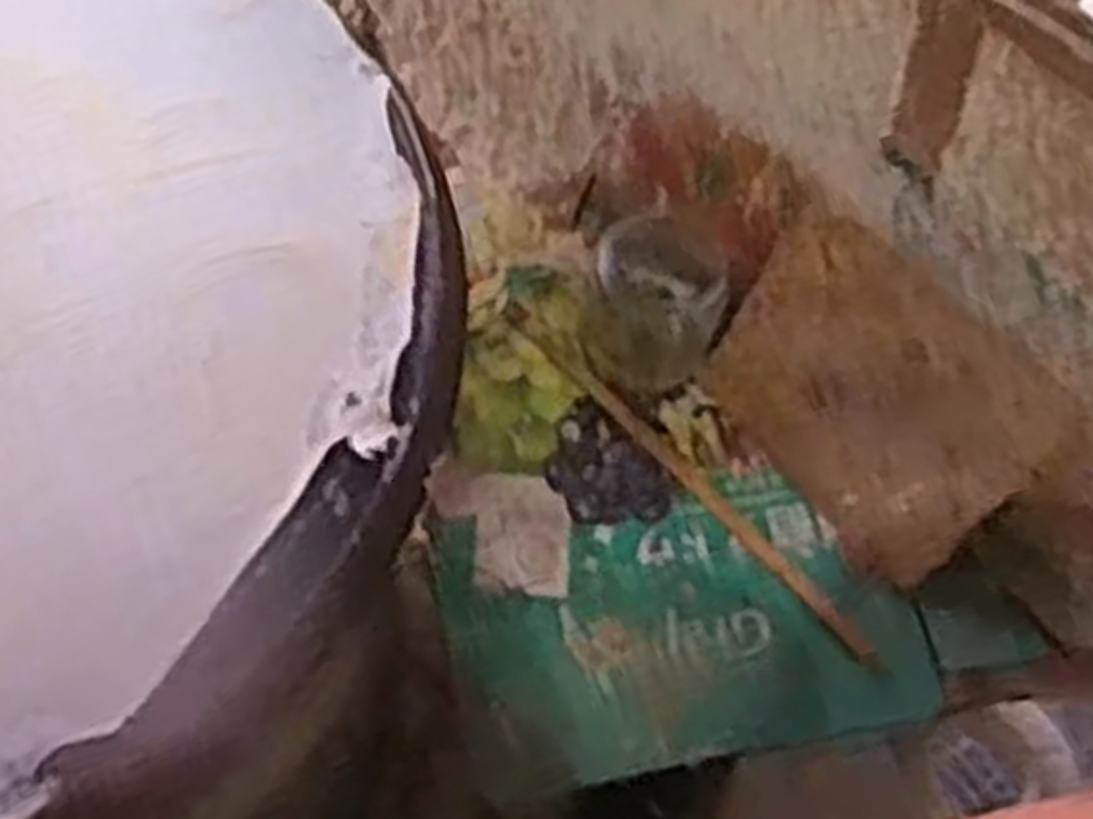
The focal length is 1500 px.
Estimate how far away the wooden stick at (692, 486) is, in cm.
103.5
